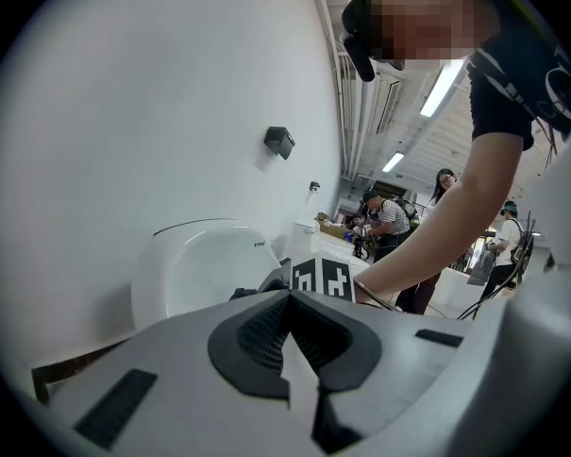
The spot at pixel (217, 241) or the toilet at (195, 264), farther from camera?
the spot at pixel (217, 241)
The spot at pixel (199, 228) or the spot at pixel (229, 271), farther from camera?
the spot at pixel (229, 271)
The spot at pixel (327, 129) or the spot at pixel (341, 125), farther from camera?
the spot at pixel (341, 125)
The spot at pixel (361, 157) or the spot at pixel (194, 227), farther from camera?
the spot at pixel (361, 157)
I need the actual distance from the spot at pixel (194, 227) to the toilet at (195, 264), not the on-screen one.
about 7.0 cm
